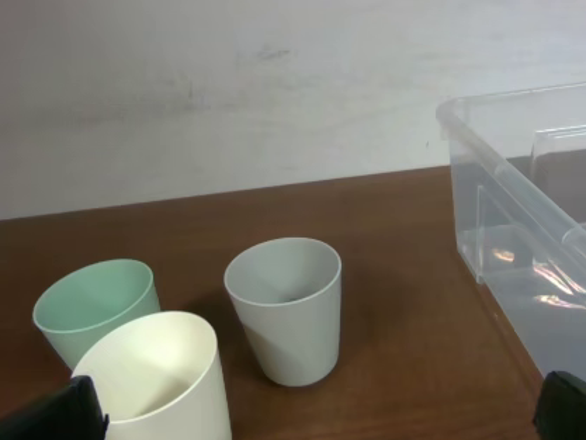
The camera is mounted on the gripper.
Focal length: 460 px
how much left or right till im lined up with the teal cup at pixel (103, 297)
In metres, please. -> Left by 0.163 metres.
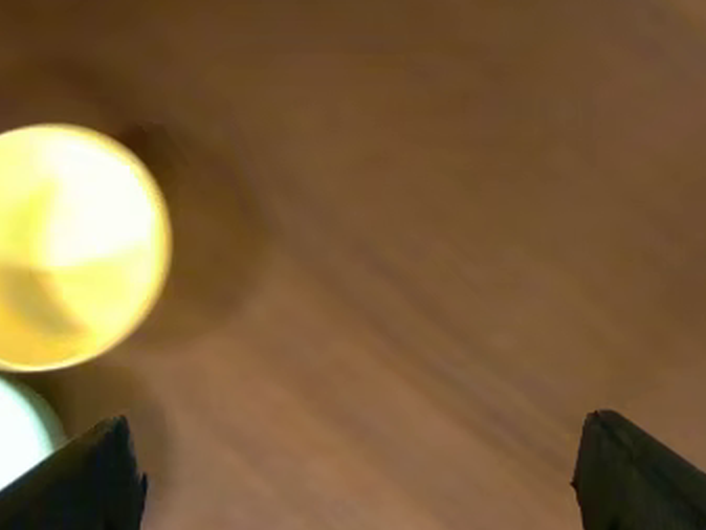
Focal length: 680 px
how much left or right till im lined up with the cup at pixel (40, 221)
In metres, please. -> Left by 0.179 metres.
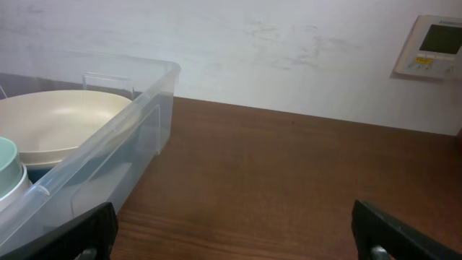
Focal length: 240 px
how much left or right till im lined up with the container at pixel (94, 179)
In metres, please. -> Left by 0.122 metres.
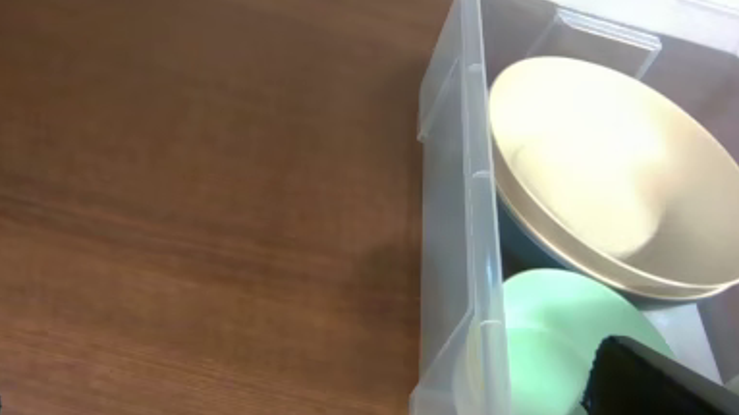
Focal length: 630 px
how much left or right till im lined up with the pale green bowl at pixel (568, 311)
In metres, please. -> Right by 0.160 metres.
